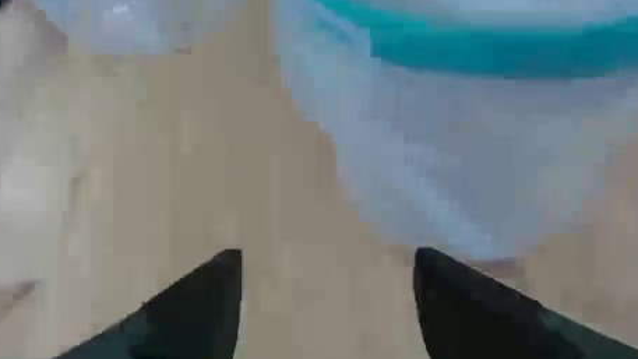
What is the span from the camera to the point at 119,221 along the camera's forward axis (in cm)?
17.1

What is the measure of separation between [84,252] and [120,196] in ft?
0.090

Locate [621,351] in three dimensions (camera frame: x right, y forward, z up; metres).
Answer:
(0.041, 0.062, -0.023)

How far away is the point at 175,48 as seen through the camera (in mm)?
259

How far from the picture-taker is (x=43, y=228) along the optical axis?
0.175m

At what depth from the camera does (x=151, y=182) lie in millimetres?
184

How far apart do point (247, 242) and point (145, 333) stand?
96mm

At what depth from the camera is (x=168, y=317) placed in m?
0.068

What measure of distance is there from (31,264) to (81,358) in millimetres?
133

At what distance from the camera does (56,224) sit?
175 mm

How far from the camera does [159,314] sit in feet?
0.225

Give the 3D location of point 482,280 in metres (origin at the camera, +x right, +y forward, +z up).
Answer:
(0.031, 0.086, -0.019)

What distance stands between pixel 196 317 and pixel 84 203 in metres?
0.138

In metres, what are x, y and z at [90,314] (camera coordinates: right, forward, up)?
(-0.076, 0.144, -0.045)

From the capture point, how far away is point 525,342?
0.066 m

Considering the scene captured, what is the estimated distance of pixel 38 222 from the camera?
7.00 inches

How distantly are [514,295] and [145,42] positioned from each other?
0.247 meters
